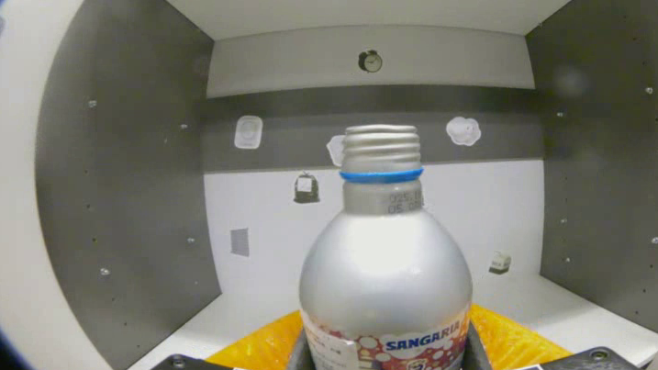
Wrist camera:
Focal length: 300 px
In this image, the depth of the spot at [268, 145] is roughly 39cm.
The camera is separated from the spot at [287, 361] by 9cm.
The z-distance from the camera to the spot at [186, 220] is 33cm.
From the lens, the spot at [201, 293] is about 33cm away.
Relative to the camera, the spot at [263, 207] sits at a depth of 39cm.
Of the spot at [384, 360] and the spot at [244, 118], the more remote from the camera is the spot at [244, 118].
